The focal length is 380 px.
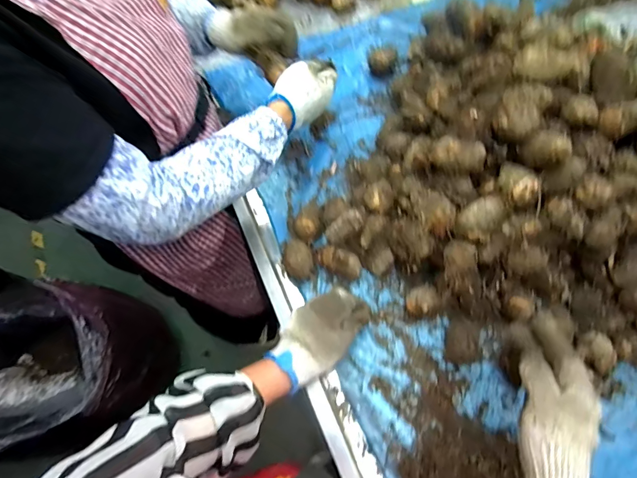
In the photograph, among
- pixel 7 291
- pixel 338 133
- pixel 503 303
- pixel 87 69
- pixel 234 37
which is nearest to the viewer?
pixel 87 69

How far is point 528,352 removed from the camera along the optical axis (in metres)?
0.377

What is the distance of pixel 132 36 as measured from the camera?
421 millimetres

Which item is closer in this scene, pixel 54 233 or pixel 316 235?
pixel 316 235

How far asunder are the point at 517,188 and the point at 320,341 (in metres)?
0.291

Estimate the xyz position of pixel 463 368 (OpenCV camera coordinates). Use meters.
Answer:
(0.195, 0.173, 0.487)

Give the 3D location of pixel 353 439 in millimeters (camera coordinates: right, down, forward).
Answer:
(46, 255, 476)

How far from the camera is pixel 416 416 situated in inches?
18.60

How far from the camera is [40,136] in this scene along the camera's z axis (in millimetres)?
351

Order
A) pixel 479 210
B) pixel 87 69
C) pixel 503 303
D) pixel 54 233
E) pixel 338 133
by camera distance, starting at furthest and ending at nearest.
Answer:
pixel 54 233 > pixel 338 133 > pixel 503 303 > pixel 479 210 > pixel 87 69

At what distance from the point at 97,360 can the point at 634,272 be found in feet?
3.895

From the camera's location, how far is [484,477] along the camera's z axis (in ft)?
1.362

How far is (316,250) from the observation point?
56.2 cm

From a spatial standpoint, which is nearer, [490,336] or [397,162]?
[490,336]

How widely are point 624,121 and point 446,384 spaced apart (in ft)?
1.227

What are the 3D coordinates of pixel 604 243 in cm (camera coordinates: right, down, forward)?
(33.9, 0.5, 41.6)

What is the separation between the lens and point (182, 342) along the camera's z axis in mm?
1322

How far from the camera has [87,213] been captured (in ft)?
1.300

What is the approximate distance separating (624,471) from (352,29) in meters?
0.853

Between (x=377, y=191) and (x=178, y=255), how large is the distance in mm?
326

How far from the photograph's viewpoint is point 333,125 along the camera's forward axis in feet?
2.233

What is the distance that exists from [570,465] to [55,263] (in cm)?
181.2

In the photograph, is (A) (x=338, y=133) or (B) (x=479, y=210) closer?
(B) (x=479, y=210)
